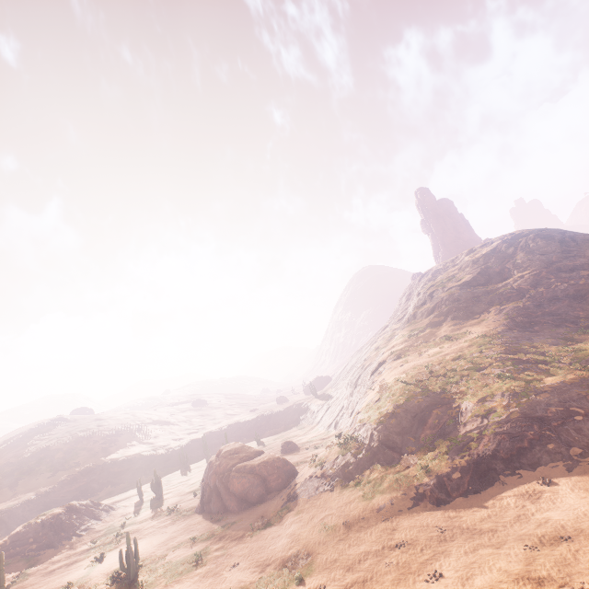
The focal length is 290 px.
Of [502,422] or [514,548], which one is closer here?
[514,548]

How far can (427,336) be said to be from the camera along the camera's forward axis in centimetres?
4244

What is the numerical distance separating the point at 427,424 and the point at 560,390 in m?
9.66

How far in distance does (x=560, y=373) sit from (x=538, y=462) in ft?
32.5

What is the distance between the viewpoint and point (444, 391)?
2603cm

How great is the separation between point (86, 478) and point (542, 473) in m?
73.1

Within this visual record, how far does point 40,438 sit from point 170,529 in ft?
225

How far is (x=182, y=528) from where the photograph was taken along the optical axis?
26891 mm

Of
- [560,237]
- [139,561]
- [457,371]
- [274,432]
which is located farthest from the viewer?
[274,432]

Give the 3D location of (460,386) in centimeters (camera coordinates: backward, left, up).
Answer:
(-2594, -1463, -815)

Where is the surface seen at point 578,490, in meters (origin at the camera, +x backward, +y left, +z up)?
(-15.04, -14.50, -10.03)

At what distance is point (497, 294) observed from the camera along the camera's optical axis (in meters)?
44.0

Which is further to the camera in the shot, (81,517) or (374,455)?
(81,517)

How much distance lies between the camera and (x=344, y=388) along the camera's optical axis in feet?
188

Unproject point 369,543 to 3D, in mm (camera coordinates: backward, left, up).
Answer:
(-15914, -4053, -13452)

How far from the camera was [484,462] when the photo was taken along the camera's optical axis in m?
18.7

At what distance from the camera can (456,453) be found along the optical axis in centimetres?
2008

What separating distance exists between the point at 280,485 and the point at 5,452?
81.1 meters

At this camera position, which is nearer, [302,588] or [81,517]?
[302,588]

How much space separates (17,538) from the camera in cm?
3259

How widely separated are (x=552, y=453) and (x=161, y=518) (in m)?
36.0

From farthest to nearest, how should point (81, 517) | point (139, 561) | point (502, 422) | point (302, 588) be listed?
point (81, 517), point (139, 561), point (502, 422), point (302, 588)

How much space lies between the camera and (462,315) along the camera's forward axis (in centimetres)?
4434
